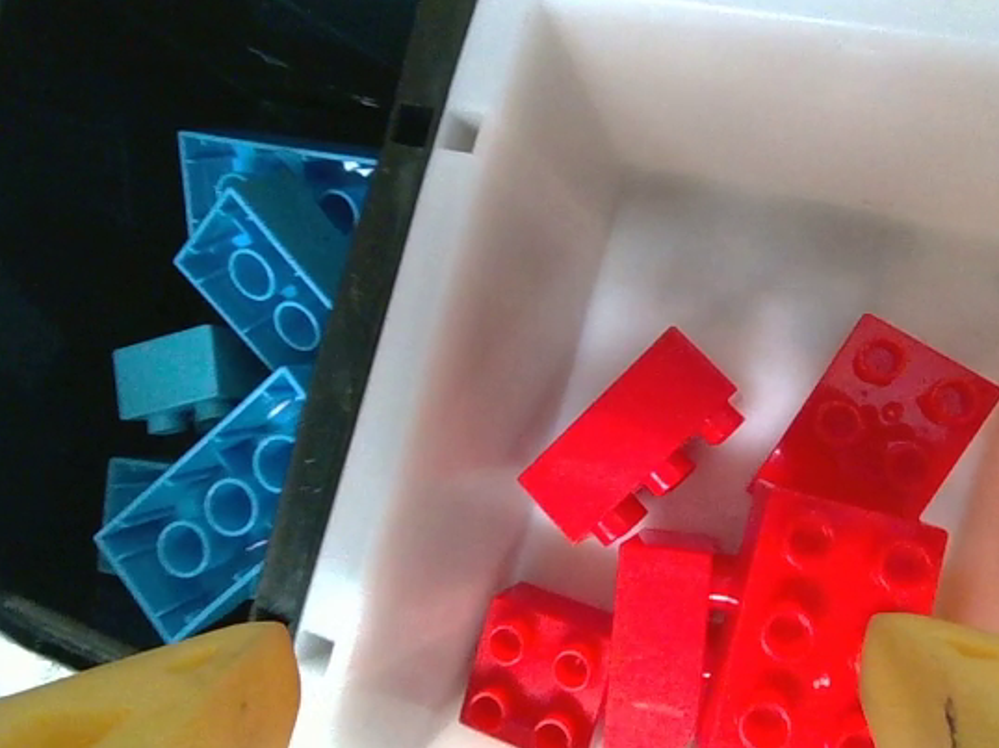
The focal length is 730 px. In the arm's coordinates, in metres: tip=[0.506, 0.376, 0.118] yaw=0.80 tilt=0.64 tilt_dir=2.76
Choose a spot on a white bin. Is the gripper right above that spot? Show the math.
White bin: at (528, 173)
Going straight down, the gripper lands at: (652, 589)
Error right in the picture ≈ -0.014 m
Error up in the picture ≈ 0.077 m
Picture right, in the arm's axes = (cos(yaw), sin(yaw)) = (cos(0.80), sin(0.80)) = (0.697, 0.717)
Picture up, in the arm's axes = (-sin(yaw), cos(yaw)) = (-0.717, 0.697)
Move = error right × picture right + error up × picture up = -0.014 × (0.697, 0.717) + 0.077 × (-0.717, 0.697) = (-0.065, 0.044) m
Target = tip + move = (0.506, 0.376) + (-0.065, 0.044) = (0.441, 0.420) m
Length of the move = √((-0.065)² + 0.044²) = 0.078 m
Lined up (within 0.02 m)? 0.078 ≥ 0.02, so no
